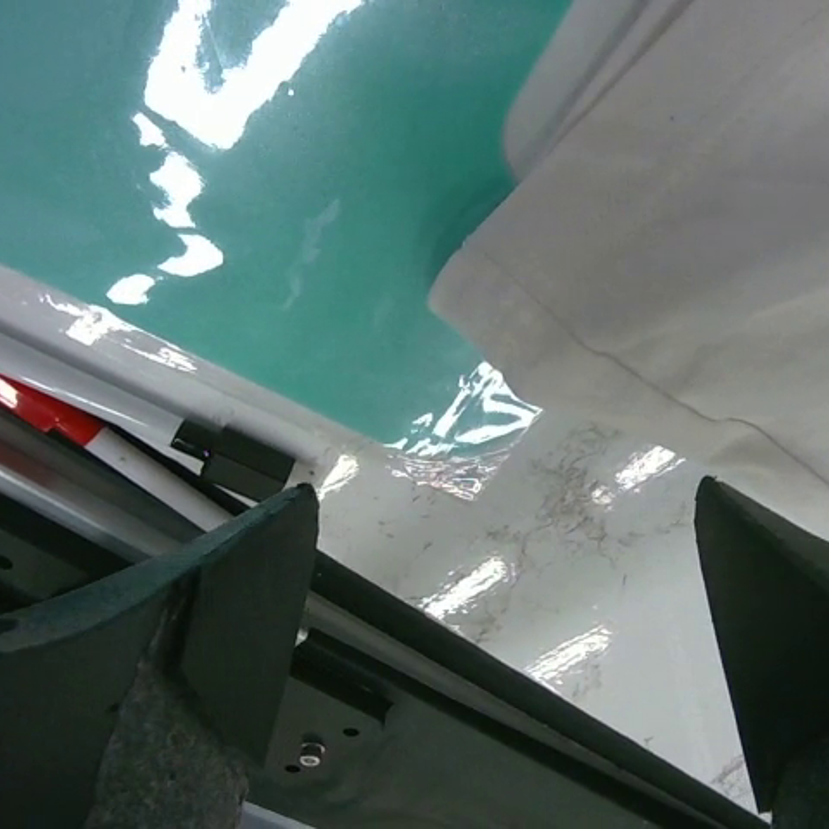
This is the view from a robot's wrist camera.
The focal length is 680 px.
Q: Please check if the fingers are aligned to the white t-shirt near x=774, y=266 within 2 inches. Answer yes or no.
A: No.
Q: Would the white t-shirt remain out ahead of the end effector after it moves 6 inches forward? Answer yes or no.
A: No.
